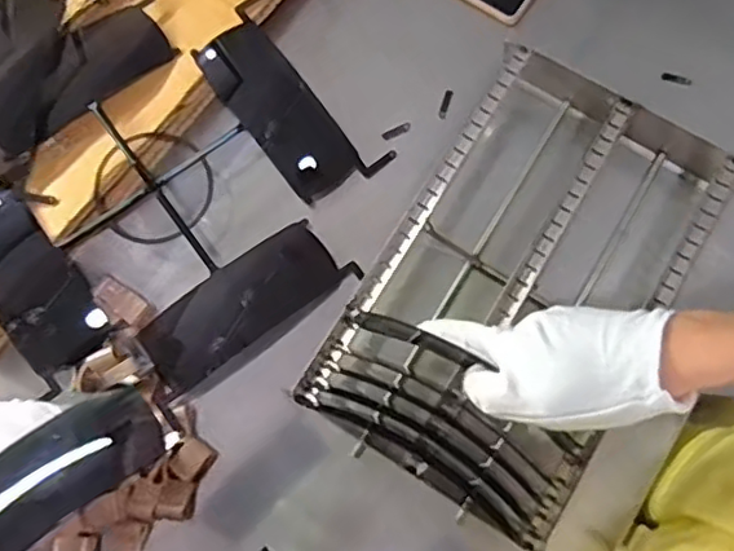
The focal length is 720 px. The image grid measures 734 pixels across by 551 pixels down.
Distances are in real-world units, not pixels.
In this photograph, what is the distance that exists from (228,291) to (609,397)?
1.245ft

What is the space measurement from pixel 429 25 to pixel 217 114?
7.64 inches

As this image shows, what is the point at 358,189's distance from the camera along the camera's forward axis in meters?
0.586

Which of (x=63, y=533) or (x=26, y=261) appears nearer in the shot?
(x=63, y=533)

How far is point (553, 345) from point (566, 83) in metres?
0.270

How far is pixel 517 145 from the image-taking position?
591 mm

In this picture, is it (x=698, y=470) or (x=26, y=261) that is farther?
(x=26, y=261)

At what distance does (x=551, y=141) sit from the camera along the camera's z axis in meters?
0.576

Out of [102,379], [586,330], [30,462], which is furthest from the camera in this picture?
[102,379]

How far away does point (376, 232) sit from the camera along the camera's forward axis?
1.882 feet

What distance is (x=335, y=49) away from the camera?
0.608 m

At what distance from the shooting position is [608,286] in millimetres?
554

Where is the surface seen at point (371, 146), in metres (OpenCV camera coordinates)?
(0.005, -0.105, 0.587)

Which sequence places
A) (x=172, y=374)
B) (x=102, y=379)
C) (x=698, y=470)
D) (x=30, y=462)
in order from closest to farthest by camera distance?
1. (x=698, y=470)
2. (x=30, y=462)
3. (x=102, y=379)
4. (x=172, y=374)

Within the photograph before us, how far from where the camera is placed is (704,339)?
34.5 cm

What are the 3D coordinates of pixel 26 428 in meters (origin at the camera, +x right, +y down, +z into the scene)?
(-0.222, 0.100, 0.510)

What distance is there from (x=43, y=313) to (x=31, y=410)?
16.2 cm

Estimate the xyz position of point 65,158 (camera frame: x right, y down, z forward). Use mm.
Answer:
(-232, -92, 586)

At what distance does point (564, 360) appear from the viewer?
0.376m

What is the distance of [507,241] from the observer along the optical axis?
0.587 m

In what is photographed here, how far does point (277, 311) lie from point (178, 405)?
13.9 cm

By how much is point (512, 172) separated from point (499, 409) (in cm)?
26.6
